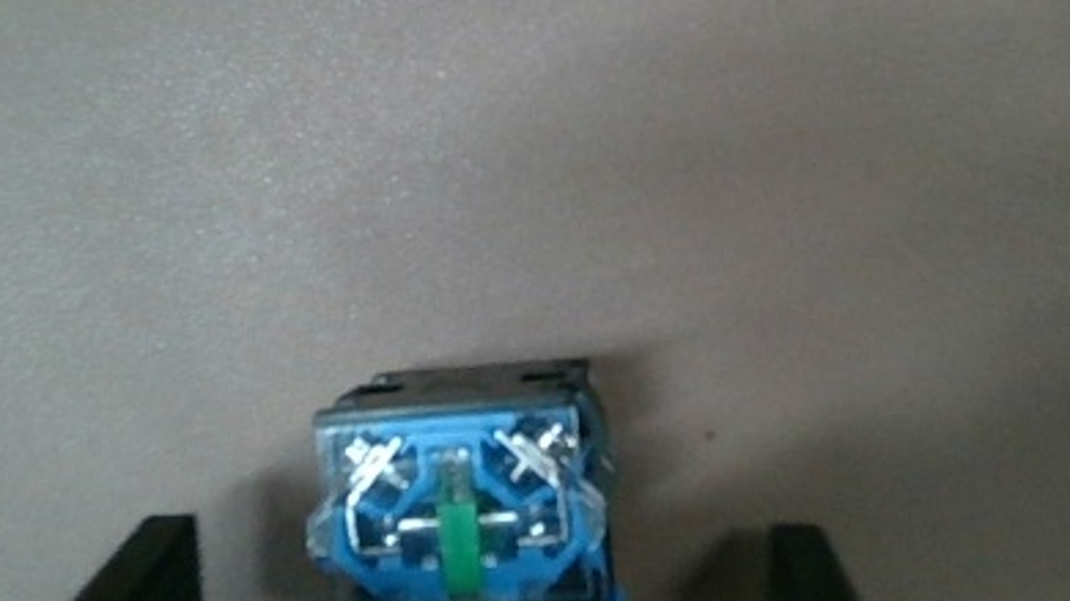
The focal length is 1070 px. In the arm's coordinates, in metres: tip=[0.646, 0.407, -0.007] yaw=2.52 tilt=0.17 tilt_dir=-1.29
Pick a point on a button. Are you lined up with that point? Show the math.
Button: at (456, 531)
Where the gripper would land: (494, 552)
Gap right in the image ≈ 0.003 m
Gap up in the image ≈ 0.015 m
Image right, in the arm's axes = (cos(yaw), sin(yaw)) = (cos(2.52), sin(2.52)) = (-0.813, 0.582)
Image up, in the arm's axes = (-sin(yaw), cos(yaw)) = (-0.582, -0.813)
Move = gap right * image right + gap up * image up = 0.003 * (-0.813, 0.582) + 0.015 * (-0.582, -0.813) = (-0.011, -0.010) m
New position = tip + move = (0.646, 0.407) + (-0.011, -0.010) = (0.635, 0.397) m
Distance to move = sqrt((-0.011)^2 + (-0.010)^2) = 0.015 m
Lined up (within 0.02 m)? 0.015 < 0.02, so yes
